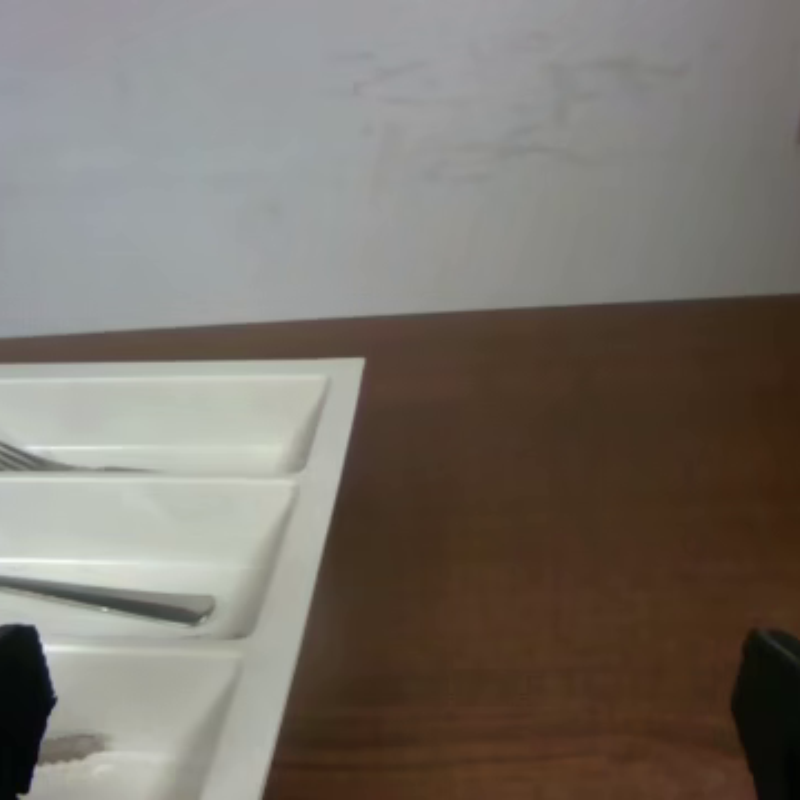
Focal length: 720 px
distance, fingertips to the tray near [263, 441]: 0.359 m
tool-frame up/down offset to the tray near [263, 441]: 0.139 m down
